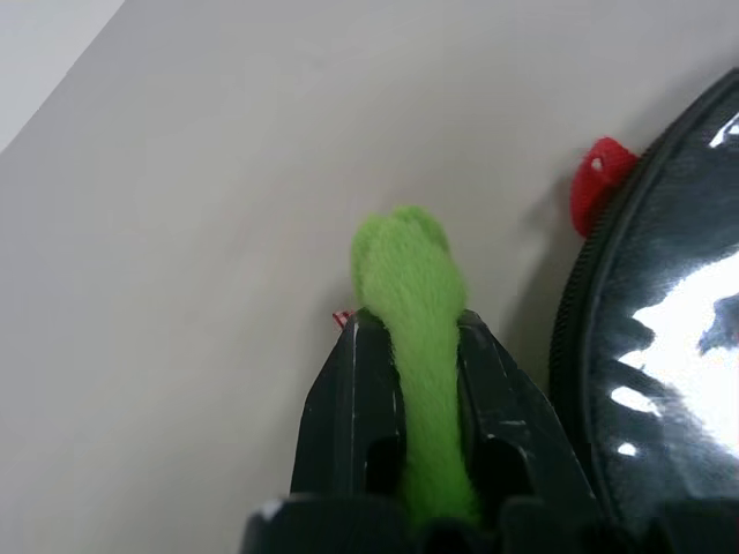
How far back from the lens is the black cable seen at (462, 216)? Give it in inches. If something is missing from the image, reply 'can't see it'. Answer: can't see it
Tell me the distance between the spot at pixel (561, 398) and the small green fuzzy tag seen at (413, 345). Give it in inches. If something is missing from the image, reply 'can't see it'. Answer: roughly 1.8 inches
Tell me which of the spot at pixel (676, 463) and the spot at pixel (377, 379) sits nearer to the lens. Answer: the spot at pixel (377, 379)
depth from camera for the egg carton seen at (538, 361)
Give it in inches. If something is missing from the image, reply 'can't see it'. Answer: can't see it
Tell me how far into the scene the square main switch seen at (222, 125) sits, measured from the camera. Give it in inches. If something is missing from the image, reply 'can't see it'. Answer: can't see it
